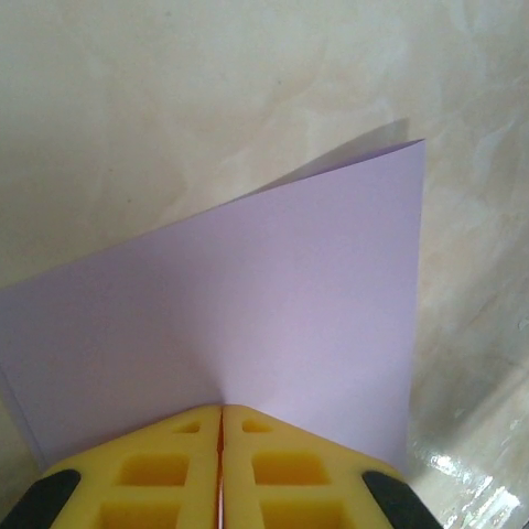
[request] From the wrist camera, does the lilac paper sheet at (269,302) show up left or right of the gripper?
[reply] right
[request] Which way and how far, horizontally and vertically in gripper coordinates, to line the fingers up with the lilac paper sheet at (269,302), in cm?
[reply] 1.0 to the right, then 2.5 up
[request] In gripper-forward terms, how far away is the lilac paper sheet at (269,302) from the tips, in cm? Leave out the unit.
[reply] 1.1
